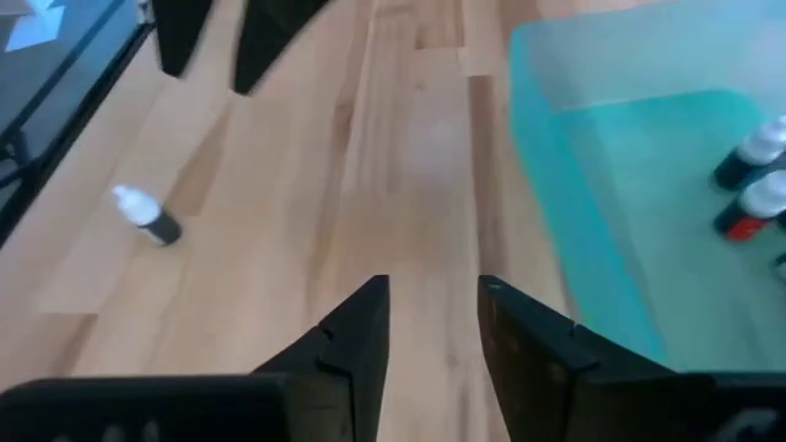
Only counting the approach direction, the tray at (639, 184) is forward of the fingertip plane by 14.4 cm.
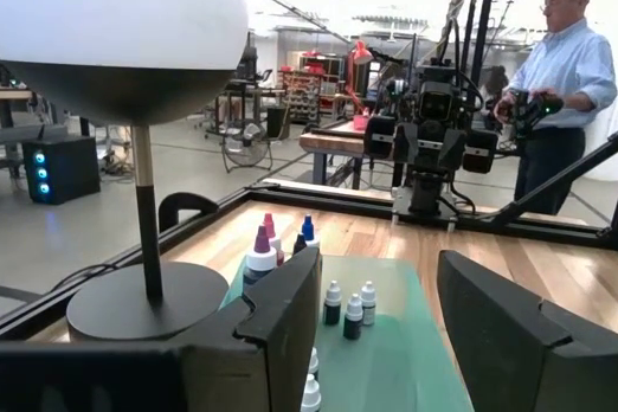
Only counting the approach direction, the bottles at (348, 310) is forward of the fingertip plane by 24.2 cm.
